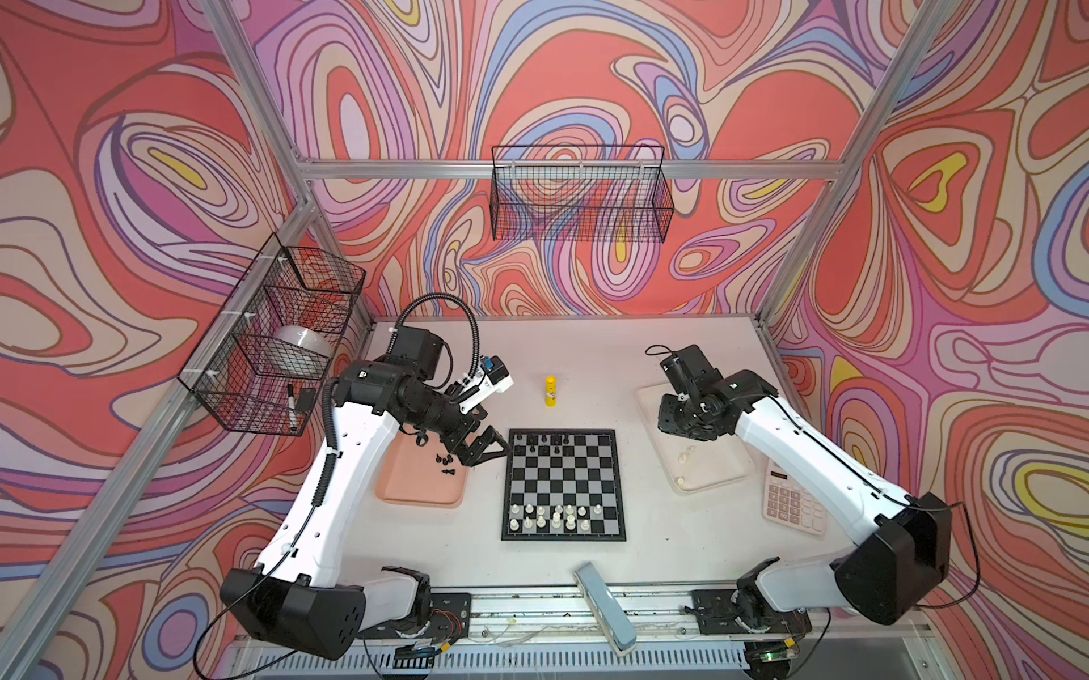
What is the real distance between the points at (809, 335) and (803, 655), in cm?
72.4
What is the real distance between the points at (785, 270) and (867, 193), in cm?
29.3
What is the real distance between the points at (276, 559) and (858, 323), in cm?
108.8
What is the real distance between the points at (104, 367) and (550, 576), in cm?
74.6
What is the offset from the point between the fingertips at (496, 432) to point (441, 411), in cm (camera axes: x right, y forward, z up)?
-6.3, -11.2, 4.9
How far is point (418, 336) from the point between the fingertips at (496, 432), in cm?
22.4
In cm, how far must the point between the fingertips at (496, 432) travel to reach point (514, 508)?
23.4
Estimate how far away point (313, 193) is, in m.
0.953
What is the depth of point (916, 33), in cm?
74.0
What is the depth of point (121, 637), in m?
0.535
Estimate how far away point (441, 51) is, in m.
0.779
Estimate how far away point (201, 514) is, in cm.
66.9
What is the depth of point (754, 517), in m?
0.872
